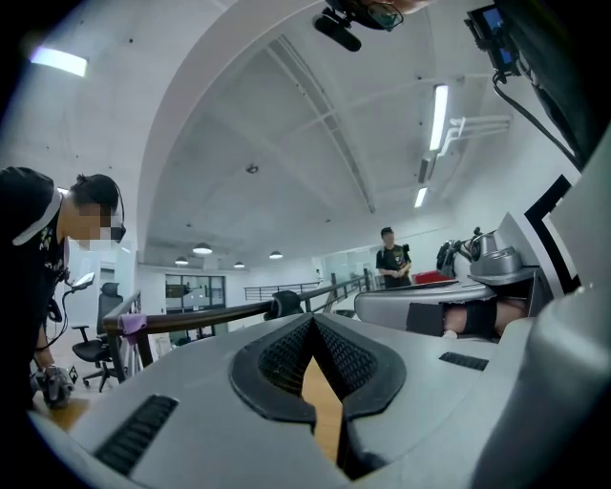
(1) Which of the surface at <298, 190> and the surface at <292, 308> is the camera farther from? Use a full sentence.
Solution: Between the surface at <298, 190> and the surface at <292, 308>, the one lying at greater depth is the surface at <298, 190>.
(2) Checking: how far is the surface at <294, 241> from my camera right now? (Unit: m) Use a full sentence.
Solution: The surface at <294, 241> has a depth from the camera of 6.0 m.
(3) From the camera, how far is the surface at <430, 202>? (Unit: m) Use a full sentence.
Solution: In this image, the depth of the surface at <430, 202> is roughly 4.3 m.
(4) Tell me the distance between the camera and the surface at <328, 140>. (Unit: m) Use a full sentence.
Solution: The range from the camera to the surface at <328, 140> is 2.3 m.
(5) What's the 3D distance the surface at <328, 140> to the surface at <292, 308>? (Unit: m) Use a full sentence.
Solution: The direct distance between the surface at <328, 140> and the surface at <292, 308> works out to 2.7 m.
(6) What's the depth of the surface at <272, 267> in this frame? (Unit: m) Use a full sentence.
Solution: The surface at <272, 267> sits 6.2 m from the camera.
